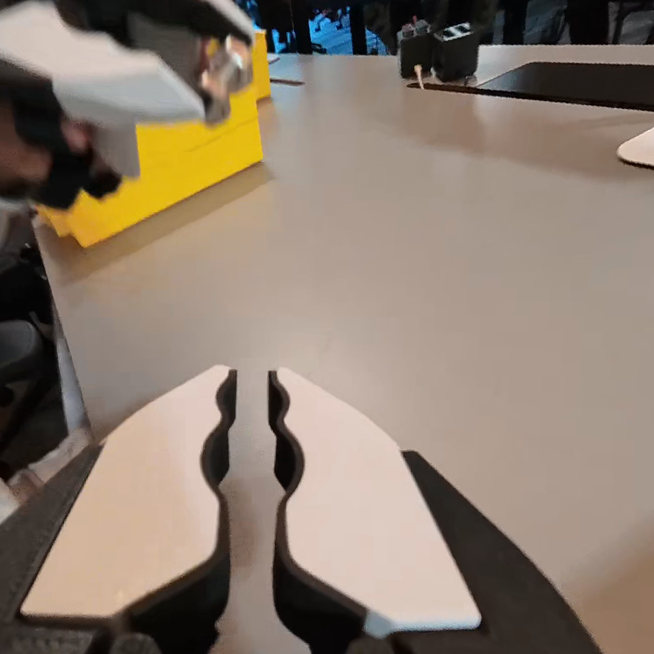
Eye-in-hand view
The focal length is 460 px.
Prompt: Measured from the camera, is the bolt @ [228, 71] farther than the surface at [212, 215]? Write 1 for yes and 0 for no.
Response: 0

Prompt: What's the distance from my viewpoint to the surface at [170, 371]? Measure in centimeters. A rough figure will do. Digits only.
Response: 33

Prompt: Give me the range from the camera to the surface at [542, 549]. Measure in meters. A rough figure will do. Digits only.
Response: 0.20

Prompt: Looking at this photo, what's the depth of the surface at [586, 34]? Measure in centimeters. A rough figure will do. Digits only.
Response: 231

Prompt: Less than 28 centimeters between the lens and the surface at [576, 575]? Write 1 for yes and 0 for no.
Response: 1

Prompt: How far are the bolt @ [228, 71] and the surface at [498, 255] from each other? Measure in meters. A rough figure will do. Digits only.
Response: 0.25

